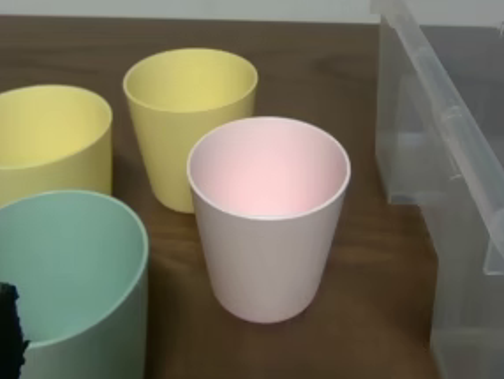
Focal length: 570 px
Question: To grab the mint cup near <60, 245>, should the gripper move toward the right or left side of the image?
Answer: left

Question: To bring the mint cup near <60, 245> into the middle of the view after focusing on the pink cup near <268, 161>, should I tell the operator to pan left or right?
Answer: left

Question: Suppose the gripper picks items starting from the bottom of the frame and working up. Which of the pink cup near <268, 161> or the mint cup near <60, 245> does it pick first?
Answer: the mint cup

